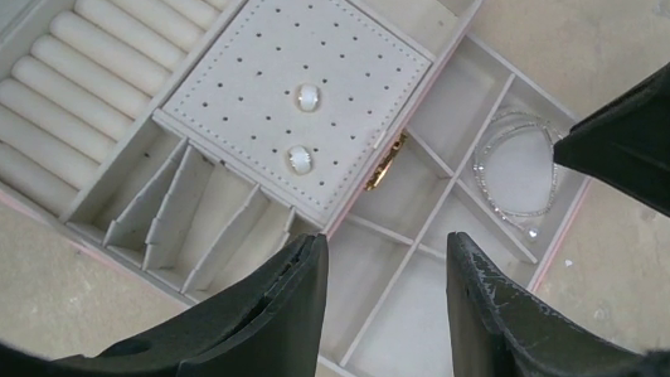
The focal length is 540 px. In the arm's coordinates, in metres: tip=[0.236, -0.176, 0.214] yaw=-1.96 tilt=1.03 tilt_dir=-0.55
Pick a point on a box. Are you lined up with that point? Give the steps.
Box: at (117, 159)
Where the gripper would land if lowered straight down: (314, 250)
Gap right in the picture ≈ -0.098 m
Gap up in the picture ≈ 0.040 m
Picture right, in the arm's axes = (cos(yaw), sin(yaw)) = (cos(-1.96), sin(-1.96)) = (-0.379, -0.925)
Picture up, in the arm's axes = (-sin(yaw), cos(yaw)) = (0.925, -0.379)
Move = gap right × picture right + gap up × picture up = -0.098 × (-0.379, -0.925) + 0.040 × (0.925, -0.379) = (0.074, 0.075) m
New position = tip + move = (0.236, -0.176) + (0.074, 0.075) = (0.310, -0.101) m
Length of the move = √(0.074² + 0.075²) = 0.105 m
Lined up (within 0.02 m)? 0.105 ≥ 0.02, so no
